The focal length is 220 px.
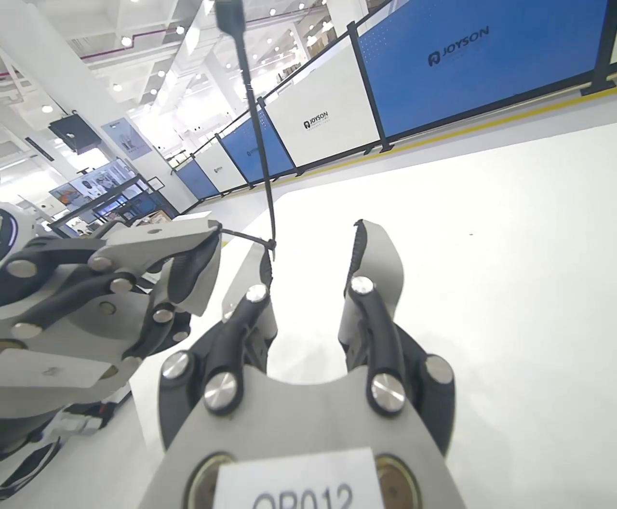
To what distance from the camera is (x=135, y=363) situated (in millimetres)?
119

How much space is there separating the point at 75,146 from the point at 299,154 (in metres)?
2.945

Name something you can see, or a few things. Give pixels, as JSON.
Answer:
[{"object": "zip tie", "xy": [263, 169]}]

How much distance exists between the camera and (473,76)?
122.7cm

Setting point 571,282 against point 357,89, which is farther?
point 357,89

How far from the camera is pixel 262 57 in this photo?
4.329 meters

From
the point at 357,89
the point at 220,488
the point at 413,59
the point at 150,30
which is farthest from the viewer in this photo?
the point at 150,30

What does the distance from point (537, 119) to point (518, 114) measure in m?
0.146

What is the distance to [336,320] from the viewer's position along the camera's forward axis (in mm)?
251

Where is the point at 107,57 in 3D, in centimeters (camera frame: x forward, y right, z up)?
(319.1, -324.2, 272.5)

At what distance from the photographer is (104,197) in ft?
9.858

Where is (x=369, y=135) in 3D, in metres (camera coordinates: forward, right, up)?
(1.866, 0.400, 0.908)

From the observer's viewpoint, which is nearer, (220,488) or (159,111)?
(220,488)

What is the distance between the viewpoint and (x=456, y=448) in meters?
0.138

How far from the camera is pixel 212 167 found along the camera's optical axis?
3273 mm

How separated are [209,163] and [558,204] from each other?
12.361 ft

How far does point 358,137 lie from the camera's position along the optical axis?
1.932 meters

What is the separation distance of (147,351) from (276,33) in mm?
6012
